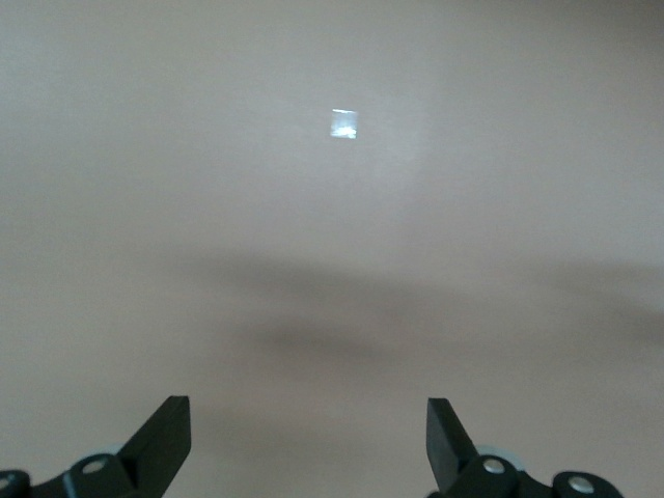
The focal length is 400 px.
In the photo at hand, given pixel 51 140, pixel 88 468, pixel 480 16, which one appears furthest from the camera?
pixel 51 140

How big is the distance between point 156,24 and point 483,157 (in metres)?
0.389

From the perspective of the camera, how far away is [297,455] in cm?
51.5

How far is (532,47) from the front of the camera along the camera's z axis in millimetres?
432

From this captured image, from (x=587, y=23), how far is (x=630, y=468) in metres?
0.540

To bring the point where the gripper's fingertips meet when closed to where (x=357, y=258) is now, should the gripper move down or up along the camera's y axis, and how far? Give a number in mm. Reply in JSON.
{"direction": "up", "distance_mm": 56}

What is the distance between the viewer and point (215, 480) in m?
0.522

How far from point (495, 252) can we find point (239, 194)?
30.6 centimetres

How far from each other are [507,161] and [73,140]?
19.49 inches

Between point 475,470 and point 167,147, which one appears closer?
point 475,470

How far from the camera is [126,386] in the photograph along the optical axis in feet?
1.650

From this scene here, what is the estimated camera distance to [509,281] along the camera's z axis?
47.6 centimetres

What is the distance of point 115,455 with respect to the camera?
0.112 m

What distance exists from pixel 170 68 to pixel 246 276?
246 millimetres

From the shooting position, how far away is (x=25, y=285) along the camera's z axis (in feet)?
1.587

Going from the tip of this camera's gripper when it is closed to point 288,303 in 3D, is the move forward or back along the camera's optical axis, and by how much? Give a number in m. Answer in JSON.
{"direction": "forward", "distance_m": 0.320}

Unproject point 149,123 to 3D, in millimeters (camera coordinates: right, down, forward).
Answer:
(-209, -146, 451)

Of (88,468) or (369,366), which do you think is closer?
(88,468)

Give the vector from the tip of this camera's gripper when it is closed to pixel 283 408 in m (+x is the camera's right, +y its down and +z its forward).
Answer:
(-0.055, 0.133, 0.341)

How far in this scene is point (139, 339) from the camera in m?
0.493

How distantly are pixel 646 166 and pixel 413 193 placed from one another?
0.871ft

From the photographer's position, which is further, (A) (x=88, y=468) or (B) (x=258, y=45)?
(B) (x=258, y=45)

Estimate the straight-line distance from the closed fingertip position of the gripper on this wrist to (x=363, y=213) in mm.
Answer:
323

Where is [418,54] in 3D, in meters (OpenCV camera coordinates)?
(0.091, -0.216, 0.435)

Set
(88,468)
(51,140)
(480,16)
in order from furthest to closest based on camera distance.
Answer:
(51,140), (480,16), (88,468)

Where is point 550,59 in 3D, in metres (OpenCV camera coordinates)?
(0.234, -0.211, 0.434)

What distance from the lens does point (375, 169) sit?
0.457 meters
